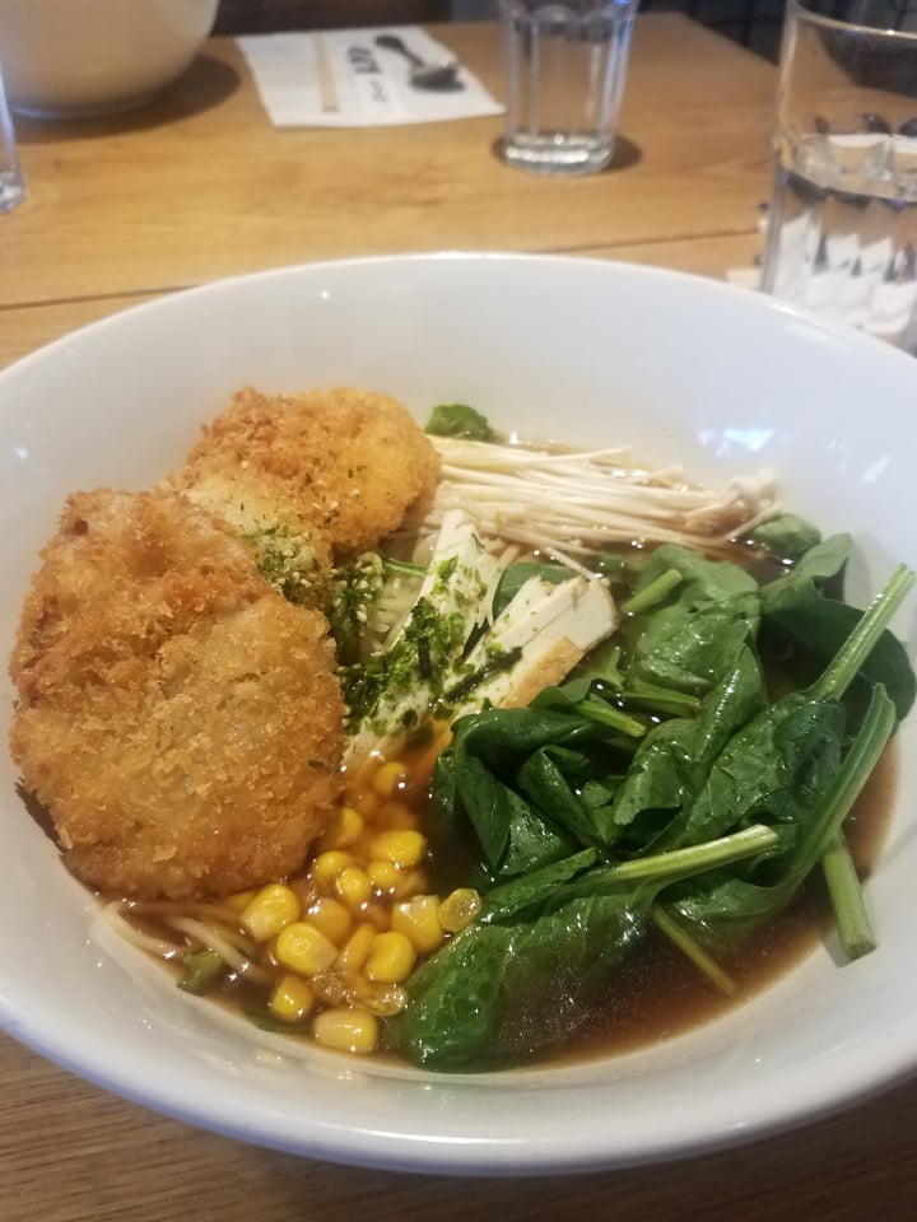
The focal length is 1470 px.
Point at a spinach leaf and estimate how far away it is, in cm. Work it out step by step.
Pixel: (540, 961)
Opposite edges: (403, 1053), (762, 828)
Apparent span = sqrt((762 - 403)**2 + (1053 - 828)**2) = 424 px
True span ~ 8.4 cm
Depth = focal length * true span / apparent span = 1470 * 8.4 / 424 = 29.1 cm
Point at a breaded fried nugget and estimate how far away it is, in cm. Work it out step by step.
Pixel: (171, 704)
Opposite edges: (106, 490), (228, 891)
Apparent span = sqrt((228 - 106)**2 + (891 - 490)**2) = 419 px
True span ~ 8.8 cm
Depth = focal length * true span / apparent span = 1470 * 8.8 / 419 = 30.9 cm
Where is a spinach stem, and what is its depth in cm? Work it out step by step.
Pixel: (846, 786)
Opposite edges: (792, 890), (889, 699)
Apparent span = sqrt((889 - 792)**2 + (890 - 699)**2) = 214 px
True span ~ 4.4 cm
Depth = focal length * true span / apparent span = 1470 * 4.4 / 214 = 30.2 cm
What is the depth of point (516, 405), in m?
0.432
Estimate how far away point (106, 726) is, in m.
0.302
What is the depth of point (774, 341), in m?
0.394
